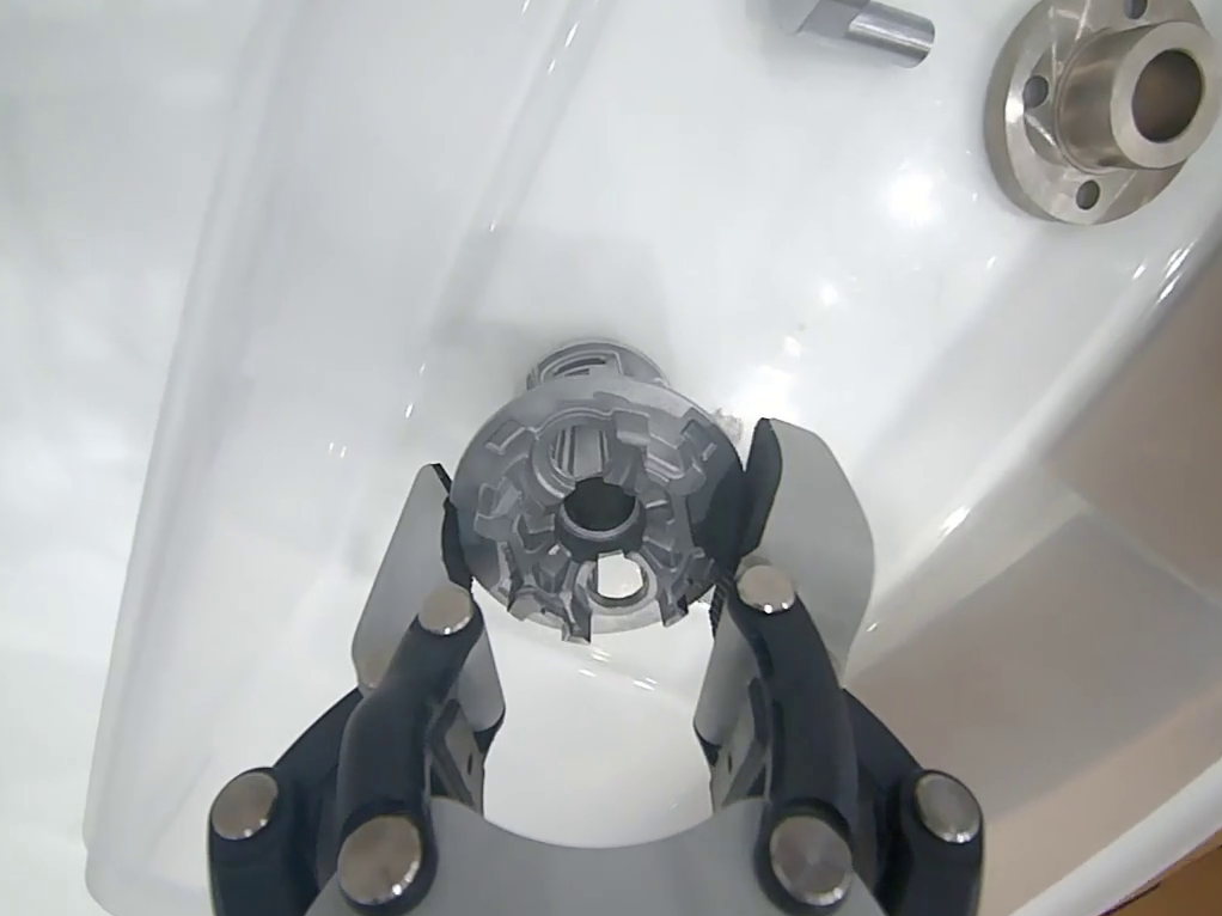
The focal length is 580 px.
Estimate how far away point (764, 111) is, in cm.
13.9
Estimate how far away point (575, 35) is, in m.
0.131
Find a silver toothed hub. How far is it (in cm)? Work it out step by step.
Location: (579, 494)
Edge pixels: (503, 602), (692, 404)
Size in the image = sqrt((692 - 503)**2 + (602 - 404)**2) = 274 px
Physical size ~ 5.4 cm
Depth = focal length * physical size / size in the image = 580 * 5.4 / 274 = 11.4 cm
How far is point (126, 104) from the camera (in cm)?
13.3
